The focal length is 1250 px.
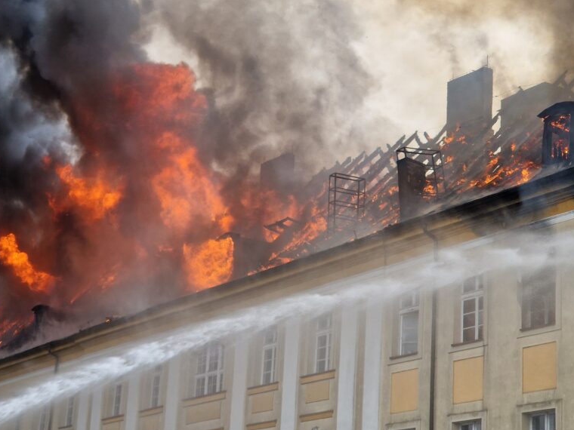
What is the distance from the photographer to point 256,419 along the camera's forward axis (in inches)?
1349

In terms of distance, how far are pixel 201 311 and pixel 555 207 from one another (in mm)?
14519

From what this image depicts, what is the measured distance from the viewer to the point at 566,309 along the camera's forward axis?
25.7m

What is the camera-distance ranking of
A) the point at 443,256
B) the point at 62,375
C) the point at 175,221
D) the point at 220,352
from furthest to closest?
1. the point at 175,221
2. the point at 62,375
3. the point at 220,352
4. the point at 443,256

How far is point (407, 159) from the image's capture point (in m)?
34.3

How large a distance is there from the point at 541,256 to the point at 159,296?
22.7 m

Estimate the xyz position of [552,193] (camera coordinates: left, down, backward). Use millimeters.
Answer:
(-5588, -455, -26560)

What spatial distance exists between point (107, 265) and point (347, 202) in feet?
64.0

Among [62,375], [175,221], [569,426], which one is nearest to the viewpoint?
[569,426]

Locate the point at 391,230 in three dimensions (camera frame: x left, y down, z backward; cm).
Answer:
(-254, 38, -3053)

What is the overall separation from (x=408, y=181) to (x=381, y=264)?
3.78m

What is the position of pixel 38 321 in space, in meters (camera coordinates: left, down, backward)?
(10.40, 4.48, -52.48)

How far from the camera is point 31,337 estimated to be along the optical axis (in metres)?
52.4

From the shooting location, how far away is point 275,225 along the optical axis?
41297 millimetres

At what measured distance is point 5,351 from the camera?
176ft

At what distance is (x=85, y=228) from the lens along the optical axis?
5981 cm

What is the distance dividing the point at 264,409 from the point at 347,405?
12.5 ft

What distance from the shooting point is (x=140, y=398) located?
4026cm

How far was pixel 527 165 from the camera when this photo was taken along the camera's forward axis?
31.7 meters

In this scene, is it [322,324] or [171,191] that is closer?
[322,324]

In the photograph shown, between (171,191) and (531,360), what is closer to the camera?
(531,360)

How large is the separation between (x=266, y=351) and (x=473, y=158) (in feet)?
27.1

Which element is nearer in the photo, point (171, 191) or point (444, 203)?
point (444, 203)
